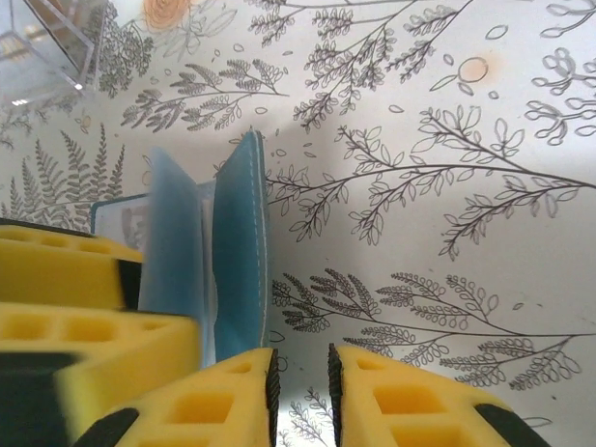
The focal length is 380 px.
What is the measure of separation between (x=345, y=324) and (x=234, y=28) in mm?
147

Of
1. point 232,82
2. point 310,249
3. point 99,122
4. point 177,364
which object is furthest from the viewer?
point 99,122

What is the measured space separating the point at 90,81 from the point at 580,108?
0.25m

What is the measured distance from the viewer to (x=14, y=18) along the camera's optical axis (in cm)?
21.1

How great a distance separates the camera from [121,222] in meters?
0.21

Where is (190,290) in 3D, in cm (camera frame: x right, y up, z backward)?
(-4.2, -2.6, -14.9)

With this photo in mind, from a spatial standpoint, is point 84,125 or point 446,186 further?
point 84,125

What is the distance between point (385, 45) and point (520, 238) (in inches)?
3.35

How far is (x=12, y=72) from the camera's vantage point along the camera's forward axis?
245mm

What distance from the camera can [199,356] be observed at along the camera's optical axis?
10.2 cm

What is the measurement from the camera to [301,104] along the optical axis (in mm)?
158

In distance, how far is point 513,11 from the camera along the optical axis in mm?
122

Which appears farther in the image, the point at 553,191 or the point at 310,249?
the point at 310,249

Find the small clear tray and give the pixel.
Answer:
(45, 38)

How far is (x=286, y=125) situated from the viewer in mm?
161

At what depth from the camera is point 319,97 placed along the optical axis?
0.507ft

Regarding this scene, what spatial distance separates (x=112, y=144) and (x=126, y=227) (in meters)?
0.05

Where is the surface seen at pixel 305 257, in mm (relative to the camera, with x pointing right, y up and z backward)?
(3, -13, -150)
